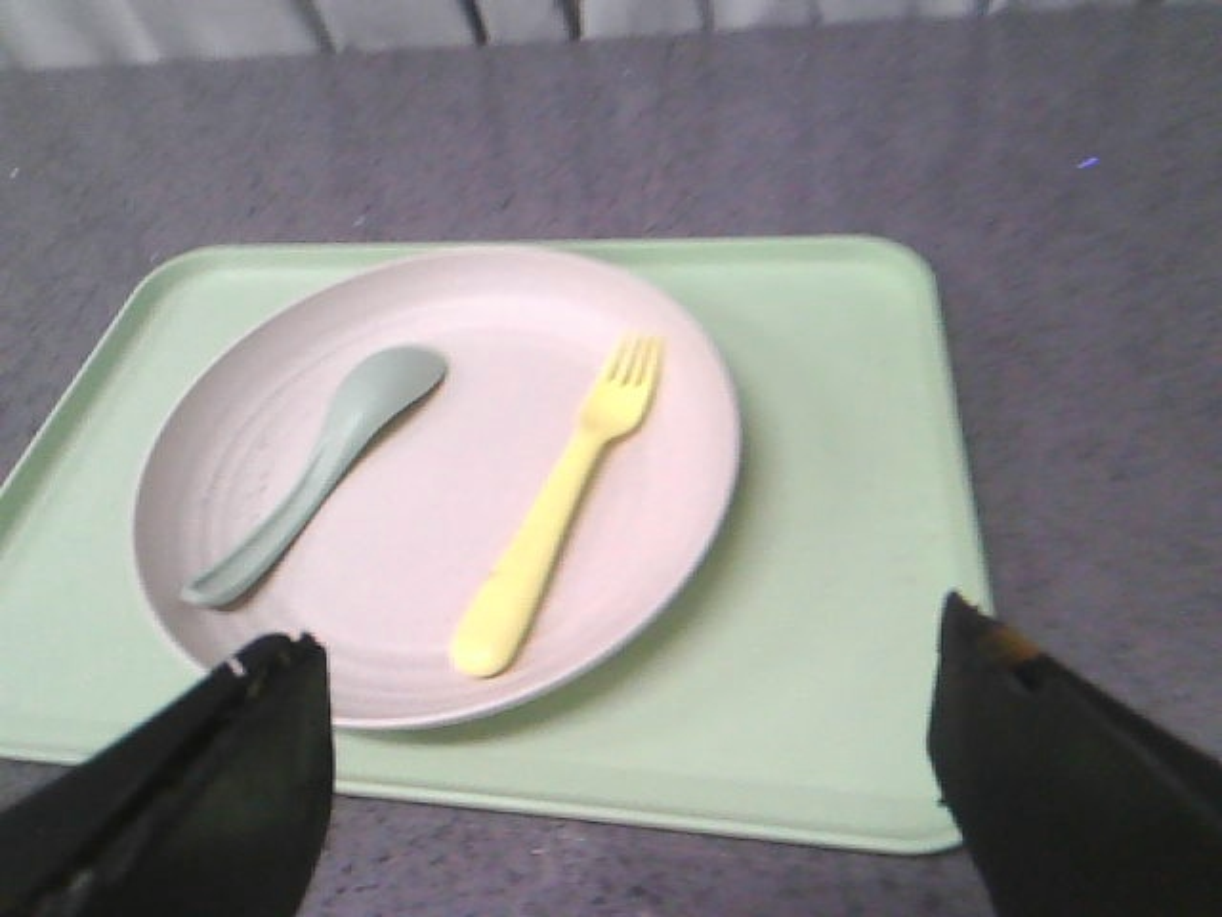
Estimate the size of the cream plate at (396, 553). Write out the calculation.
Physical size ≈ 21.8 cm
Edges: (155, 615), (721, 363)
Apparent size = √((721 - 155)² + (615 - 363)²) = 620 px
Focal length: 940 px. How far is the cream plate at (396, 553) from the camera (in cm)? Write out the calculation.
Distance = focal length × physical size / apparent size = 940 × 21.8 / 620 = 33.1 cm
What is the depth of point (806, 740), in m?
0.289
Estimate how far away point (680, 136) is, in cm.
52.3
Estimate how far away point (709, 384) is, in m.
0.358
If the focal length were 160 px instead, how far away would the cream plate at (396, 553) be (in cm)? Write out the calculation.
Distance = focal length × physical size / apparent size = 160 × 21.8 / 620 = 5.6 cm
